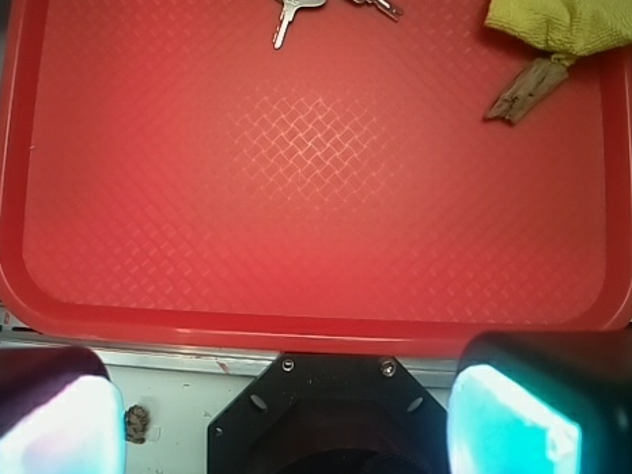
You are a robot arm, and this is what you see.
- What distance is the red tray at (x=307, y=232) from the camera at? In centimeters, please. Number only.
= 28.0
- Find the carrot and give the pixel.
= Can't see any carrot
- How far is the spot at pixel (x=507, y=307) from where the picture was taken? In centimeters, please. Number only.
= 28.6
